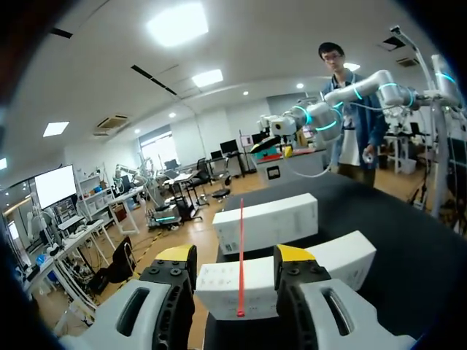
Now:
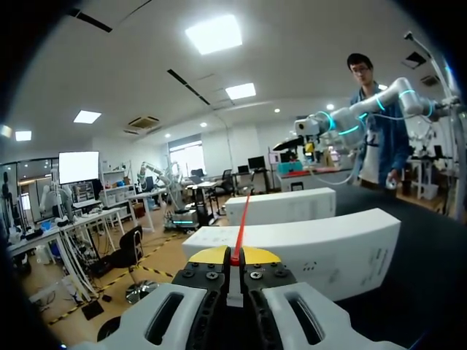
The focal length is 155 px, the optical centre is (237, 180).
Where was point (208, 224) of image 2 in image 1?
[190, 216]
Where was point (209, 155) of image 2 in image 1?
[180, 145]
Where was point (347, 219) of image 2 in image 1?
[331, 245]
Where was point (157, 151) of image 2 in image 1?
[128, 147]
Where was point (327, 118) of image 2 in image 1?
[304, 113]
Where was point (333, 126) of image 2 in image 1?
[309, 120]
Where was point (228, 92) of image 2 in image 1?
[195, 80]
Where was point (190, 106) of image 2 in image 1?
[157, 99]
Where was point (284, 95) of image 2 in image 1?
[253, 78]
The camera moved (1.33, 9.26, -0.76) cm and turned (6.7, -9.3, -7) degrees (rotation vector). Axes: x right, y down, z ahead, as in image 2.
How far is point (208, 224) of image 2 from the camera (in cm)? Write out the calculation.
In image 1: (190, 216)
Lens distortion: small
Corrected for the turn = (190, 216) rotated by (-6.7, 9.3, 7) degrees = (210, 229)
Shift in y = 229 - 224 = 5 px, too small to triangulate
Depth ≈ 267.3 cm
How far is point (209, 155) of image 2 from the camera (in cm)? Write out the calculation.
In image 1: (180, 145)
Lens distortion: small
Corrected for the turn = (180, 145) rotated by (-6.7, 9.3, 7) degrees = (211, 160)
Shift in y = 160 - 155 = 5 px, too small to triangulate
Depth ≈ 533.9 cm
